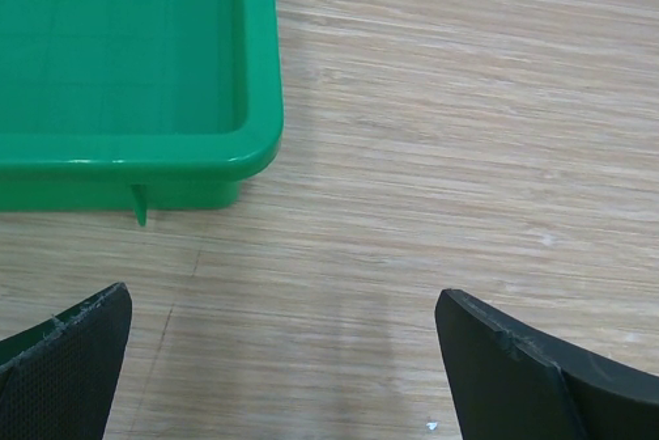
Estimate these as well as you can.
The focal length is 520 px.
To grasp the green tray near column 73, row 64, the jaws have to slide left.
Along the tool axis, the green tray near column 73, row 64 sits beyond the tool tip by 0.130m.
